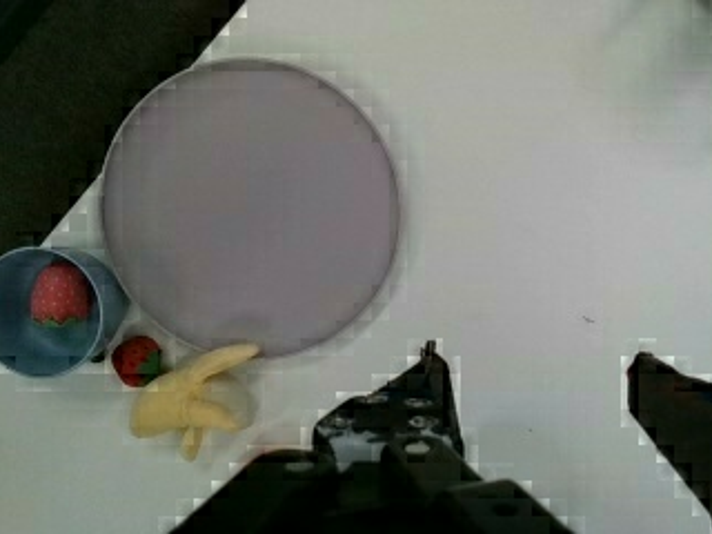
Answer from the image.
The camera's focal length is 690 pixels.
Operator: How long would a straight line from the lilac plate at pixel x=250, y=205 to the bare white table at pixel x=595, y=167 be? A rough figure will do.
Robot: 11 in
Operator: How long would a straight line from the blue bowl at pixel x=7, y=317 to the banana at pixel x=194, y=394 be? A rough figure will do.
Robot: 6 in
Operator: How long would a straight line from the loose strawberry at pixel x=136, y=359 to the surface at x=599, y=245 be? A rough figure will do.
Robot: 15 in
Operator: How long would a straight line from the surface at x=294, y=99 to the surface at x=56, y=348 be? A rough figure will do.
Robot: 10 in
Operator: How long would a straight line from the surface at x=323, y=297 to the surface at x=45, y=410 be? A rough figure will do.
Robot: 9 in
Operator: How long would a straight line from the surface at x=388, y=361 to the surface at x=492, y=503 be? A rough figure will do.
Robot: 18 in
